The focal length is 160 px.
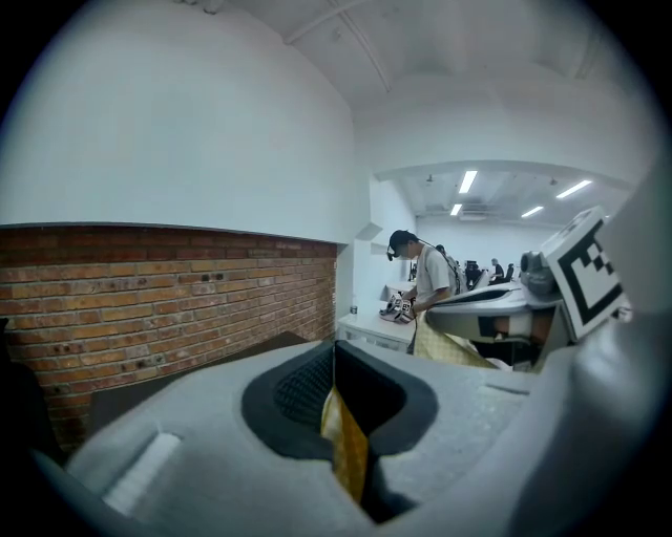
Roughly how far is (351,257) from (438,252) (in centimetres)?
76.4

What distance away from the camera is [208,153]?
470 mm

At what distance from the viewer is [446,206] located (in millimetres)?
4633

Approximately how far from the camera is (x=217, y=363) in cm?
64.7

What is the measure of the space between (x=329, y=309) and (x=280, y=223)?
1019 millimetres

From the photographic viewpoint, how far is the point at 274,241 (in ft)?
3.18

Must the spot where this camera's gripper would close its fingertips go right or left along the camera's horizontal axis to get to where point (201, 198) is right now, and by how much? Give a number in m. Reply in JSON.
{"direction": "left", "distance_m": 0.541}

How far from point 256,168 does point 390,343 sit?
1367 millimetres

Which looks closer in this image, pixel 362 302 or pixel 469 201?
pixel 362 302

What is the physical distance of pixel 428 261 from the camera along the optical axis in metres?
1.12

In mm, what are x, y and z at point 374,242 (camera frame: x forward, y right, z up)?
(2290, 572, 335)

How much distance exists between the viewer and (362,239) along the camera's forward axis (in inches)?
63.45

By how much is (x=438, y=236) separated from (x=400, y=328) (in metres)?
5.75

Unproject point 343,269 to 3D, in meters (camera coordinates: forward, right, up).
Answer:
(1.555, 0.081, -0.036)

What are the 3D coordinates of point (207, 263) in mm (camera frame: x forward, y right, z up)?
(644, -620, 7)

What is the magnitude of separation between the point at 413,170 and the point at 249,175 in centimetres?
139.2

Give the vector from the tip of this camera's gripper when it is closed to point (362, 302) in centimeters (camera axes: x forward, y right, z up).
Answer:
(157.9, 28.8, -35.5)

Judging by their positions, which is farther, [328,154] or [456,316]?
[328,154]

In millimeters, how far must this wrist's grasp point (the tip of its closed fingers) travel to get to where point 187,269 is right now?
820

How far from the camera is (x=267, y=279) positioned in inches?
37.26

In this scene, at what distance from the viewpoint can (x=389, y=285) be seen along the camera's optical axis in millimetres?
3204

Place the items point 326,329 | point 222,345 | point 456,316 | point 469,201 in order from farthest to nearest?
point 469,201 → point 326,329 → point 222,345 → point 456,316

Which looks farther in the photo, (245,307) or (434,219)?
(434,219)

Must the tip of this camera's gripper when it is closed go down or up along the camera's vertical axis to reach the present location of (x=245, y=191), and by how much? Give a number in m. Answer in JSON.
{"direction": "up", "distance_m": 0.401}

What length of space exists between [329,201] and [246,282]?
84.2 centimetres

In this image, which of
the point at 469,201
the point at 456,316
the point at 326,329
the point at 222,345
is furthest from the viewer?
the point at 469,201

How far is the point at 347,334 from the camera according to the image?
1318 mm
